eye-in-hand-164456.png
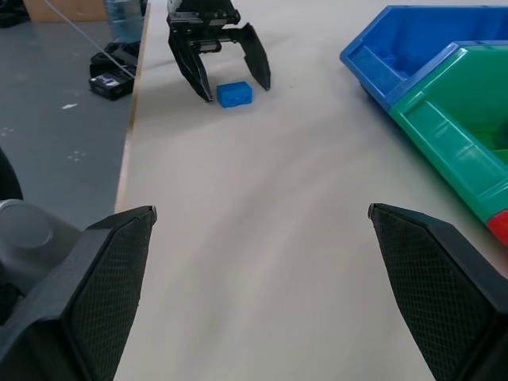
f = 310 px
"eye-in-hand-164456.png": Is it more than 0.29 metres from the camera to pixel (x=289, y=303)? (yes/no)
no

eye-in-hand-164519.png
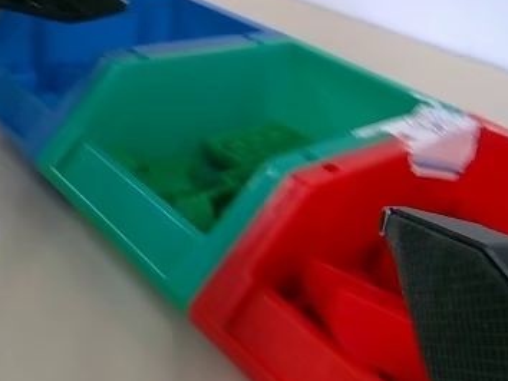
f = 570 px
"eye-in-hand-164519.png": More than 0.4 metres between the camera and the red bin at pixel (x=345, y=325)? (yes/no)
no

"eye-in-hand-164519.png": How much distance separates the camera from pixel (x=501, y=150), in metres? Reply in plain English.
About 0.293 metres.

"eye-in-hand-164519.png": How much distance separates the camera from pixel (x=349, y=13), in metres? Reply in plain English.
Maybe 0.785 metres.

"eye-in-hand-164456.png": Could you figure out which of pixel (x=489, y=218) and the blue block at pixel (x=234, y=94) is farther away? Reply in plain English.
The blue block at pixel (x=234, y=94), it's more distant.

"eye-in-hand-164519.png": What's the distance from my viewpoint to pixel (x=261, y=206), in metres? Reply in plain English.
That's 0.217 metres.

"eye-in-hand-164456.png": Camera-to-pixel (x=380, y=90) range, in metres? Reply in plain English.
0.277 metres, roughly.

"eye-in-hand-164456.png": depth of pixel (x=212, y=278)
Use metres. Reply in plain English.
Depth: 0.177 metres.

